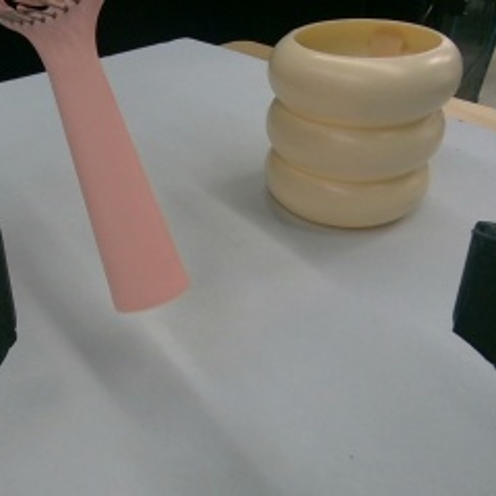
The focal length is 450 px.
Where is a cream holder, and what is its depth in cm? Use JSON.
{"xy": [364, 73], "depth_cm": 21.5}
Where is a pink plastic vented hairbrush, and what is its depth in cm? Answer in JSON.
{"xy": [54, 23], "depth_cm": 15.3}
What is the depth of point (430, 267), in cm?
24.6
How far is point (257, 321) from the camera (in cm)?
22.1
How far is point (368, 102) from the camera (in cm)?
22.0
